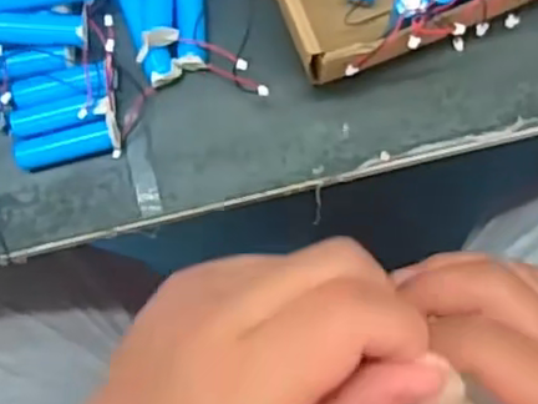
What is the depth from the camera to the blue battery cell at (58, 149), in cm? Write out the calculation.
Edge pixels: (13, 158), (113, 135)
Actual span across the line of sight ~ 5.0 cm
Span in pixels = sqrt((113 - 13)**2 + (158 - 135)**2) = 103 px
Focal length ~ 820 px
Distance from the camera = focal length * actual span / span in pixels = 820 * 5.0 / 103 = 39.8 cm
